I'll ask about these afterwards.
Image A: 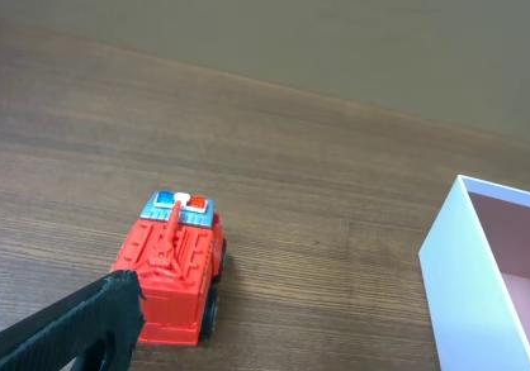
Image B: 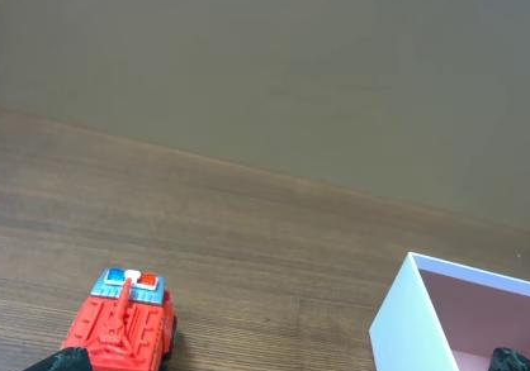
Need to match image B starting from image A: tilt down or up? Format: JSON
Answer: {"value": "up"}
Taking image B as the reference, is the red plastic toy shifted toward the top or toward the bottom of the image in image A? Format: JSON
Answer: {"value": "toward the top"}
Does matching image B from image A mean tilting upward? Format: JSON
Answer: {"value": "yes"}
